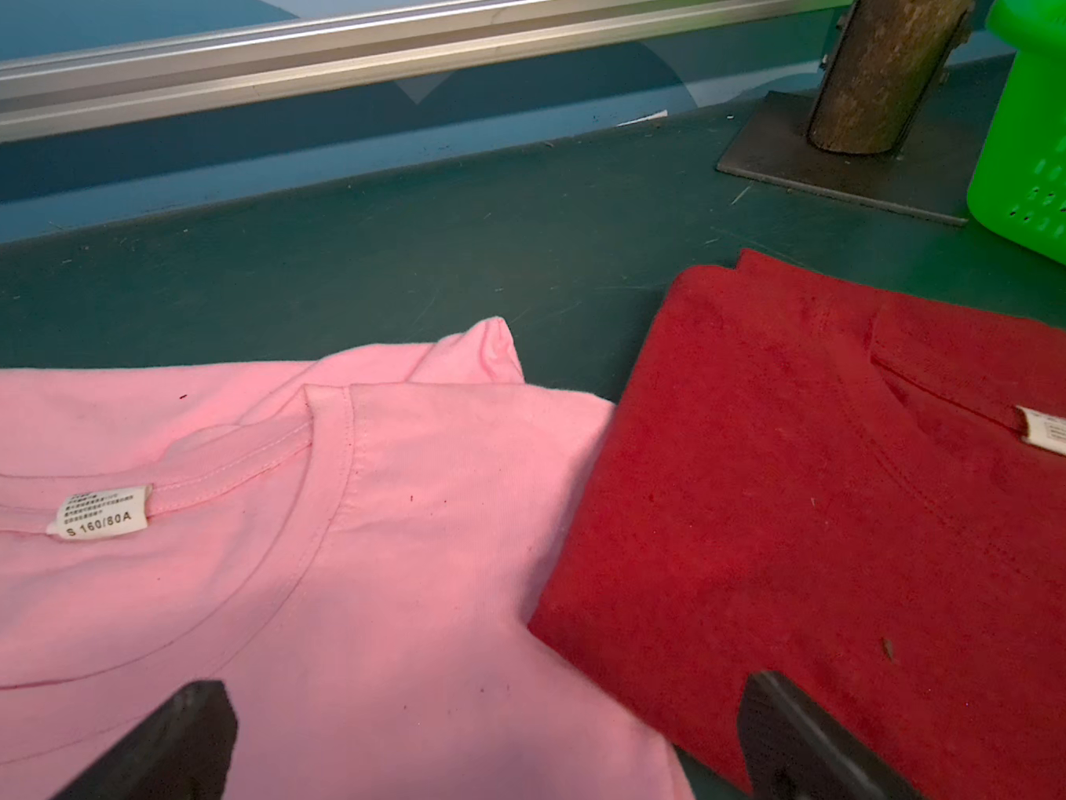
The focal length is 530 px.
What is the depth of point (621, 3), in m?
0.352
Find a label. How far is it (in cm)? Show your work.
Location: (96, 515)
Edges: (53, 520), (145, 509)
Size in the image = √((145 − 53)² + (520 − 509)²) = 93 px
Actual size ≈ 3.3 cm
Depth = focal length × actual size ÷ size in the image = 530 × 3.3 ÷ 93 = 18.8 cm
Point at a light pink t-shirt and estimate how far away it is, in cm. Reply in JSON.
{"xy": [332, 571], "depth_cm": 17.1}
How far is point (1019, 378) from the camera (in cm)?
21.3
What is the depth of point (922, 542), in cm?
17.0
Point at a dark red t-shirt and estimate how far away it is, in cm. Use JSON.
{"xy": [829, 525], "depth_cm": 17.3}
